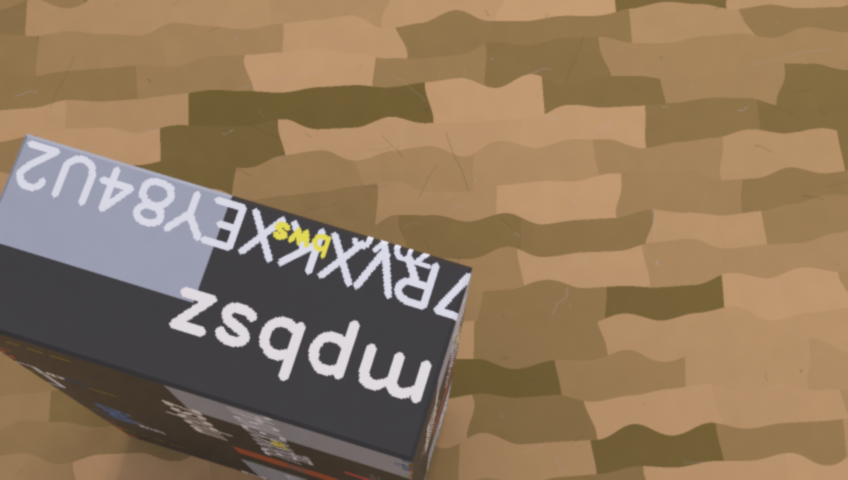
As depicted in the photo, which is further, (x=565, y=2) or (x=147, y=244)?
(x=565, y=2)

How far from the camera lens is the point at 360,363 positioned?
25.0cm

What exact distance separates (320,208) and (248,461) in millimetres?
99

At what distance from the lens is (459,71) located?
448 millimetres

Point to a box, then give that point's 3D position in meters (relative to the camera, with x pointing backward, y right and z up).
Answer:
(225,320), at (-0.251, -0.036, -0.015)

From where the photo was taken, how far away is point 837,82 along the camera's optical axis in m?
0.448

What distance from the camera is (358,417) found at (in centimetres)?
24.7

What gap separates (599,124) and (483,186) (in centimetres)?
4.3

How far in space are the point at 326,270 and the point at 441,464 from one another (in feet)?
0.568

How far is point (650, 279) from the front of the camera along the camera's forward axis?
43.0 centimetres

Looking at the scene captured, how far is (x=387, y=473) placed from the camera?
0.279 meters

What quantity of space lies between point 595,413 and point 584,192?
70 mm

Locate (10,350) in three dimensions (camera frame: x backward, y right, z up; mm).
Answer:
(-274, -82, -22)

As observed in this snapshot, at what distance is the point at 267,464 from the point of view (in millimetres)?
354

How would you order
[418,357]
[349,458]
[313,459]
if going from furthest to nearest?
[313,459] > [349,458] > [418,357]

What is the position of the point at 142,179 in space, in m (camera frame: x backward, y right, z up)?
(-0.258, -0.053, 0.011)

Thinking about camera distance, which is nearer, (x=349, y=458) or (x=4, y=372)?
(x=349, y=458)

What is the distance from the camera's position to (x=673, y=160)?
17.34 inches
